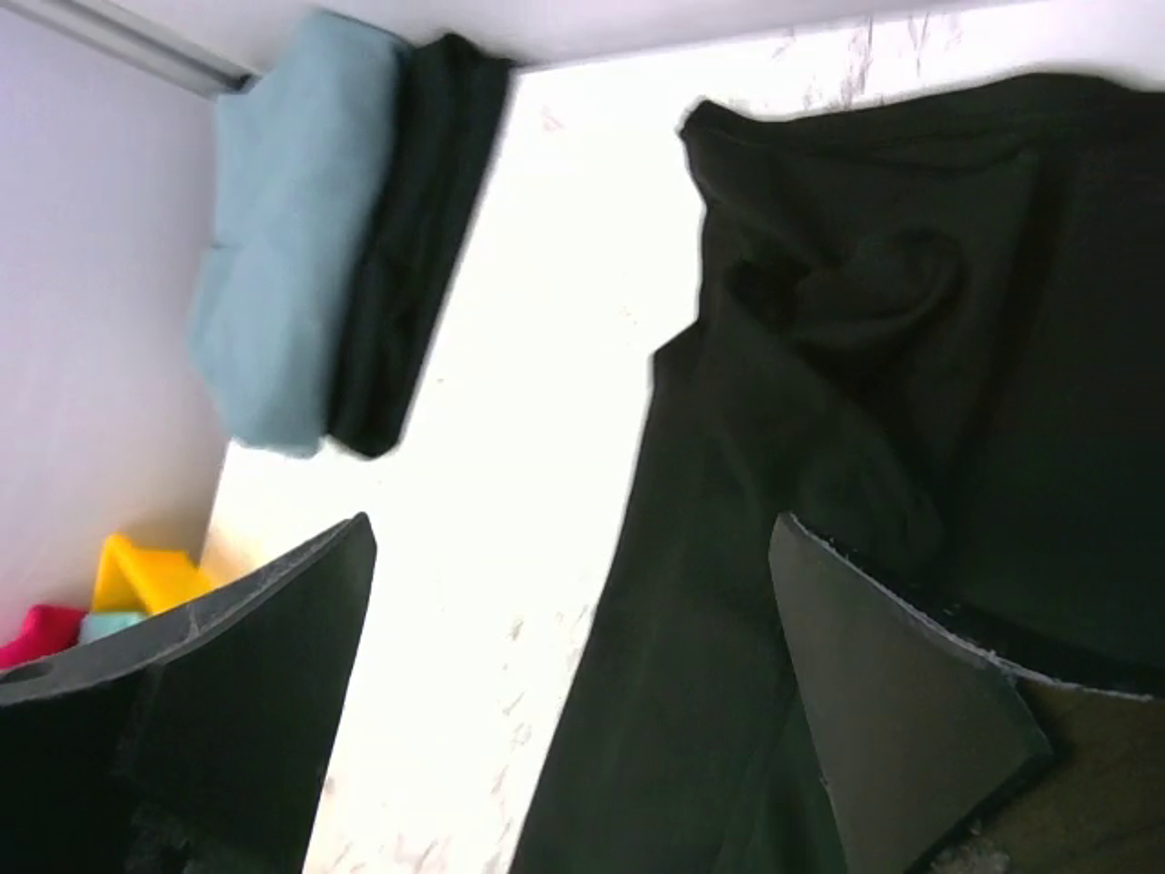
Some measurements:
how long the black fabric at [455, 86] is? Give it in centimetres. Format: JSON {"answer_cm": 23.7}
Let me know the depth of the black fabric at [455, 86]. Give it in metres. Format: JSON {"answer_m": 0.385}
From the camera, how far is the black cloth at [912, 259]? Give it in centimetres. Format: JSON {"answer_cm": 20.1}
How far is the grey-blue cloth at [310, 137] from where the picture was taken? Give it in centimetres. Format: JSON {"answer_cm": 40.8}
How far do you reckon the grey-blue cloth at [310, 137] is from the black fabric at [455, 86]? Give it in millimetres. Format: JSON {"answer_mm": 93}
